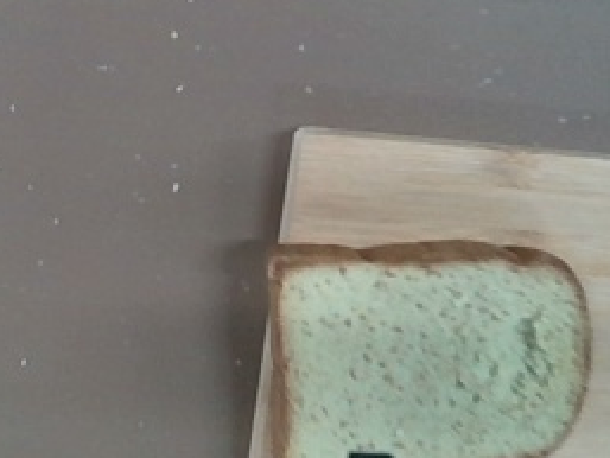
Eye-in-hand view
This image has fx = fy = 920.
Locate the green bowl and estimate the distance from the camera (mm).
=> The camera can't see the green bowl from here.
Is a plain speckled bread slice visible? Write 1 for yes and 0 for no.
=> 1
